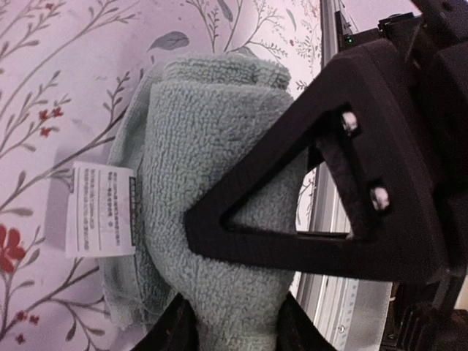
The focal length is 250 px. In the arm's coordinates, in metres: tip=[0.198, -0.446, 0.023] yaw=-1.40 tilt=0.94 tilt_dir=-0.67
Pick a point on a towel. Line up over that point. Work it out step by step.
Towel: pixel (215, 104)
Spot straight below the gripper: (196, 284)
Gap right in the picture ≈ -0.019 m, after correcting for the viewing angle (in raw pixels, the point is right of the landing spot)
Gap up in the picture ≈ 0.071 m
Picture right, in the arm's axes = (cos(yaw), sin(yaw)) = (cos(-1.40), sin(-1.40)) = (0.170, -0.985)
Picture up, in the arm's axes = (-sin(yaw), cos(yaw)) = (0.985, 0.170)
Move = gap right * picture right + gap up * picture up = -0.019 * (0.170, -0.985) + 0.071 * (0.985, 0.170) = (0.067, 0.031) m
Goal = tip + move = (0.198, -0.446) + (0.067, 0.031) = (0.265, -0.415) m
Distance to move = sqrt(0.067^2 + 0.031^2) = 0.074 m
Lined up to begin with (within 0.02 m)? 0.074 >= 0.02, so no
